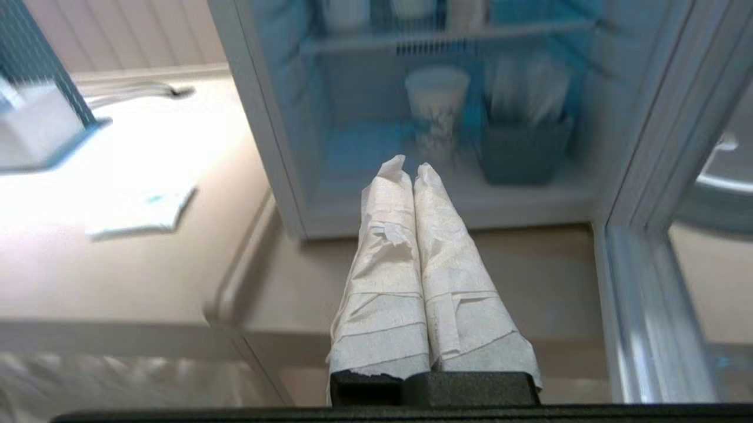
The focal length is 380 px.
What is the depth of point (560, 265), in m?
0.412
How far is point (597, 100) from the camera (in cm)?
38.5
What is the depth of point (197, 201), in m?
0.561
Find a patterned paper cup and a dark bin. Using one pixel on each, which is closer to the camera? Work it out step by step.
Patterned paper cup: pixel (435, 104), depth ≈ 43.7 cm
Dark bin: pixel (523, 150), depth ≈ 39.3 cm
Depths: 39.3 < 43.7
Closer: dark bin
